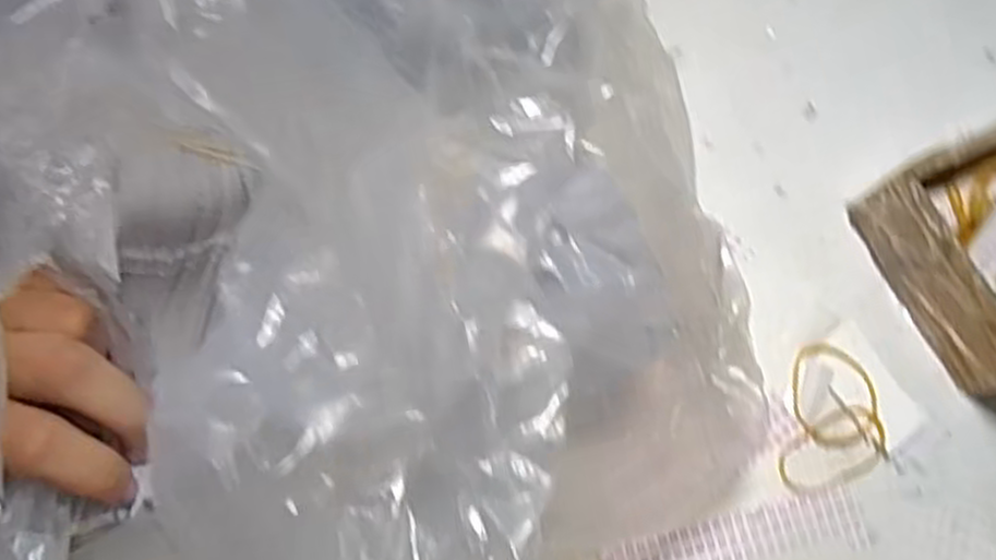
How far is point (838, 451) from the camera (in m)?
0.368
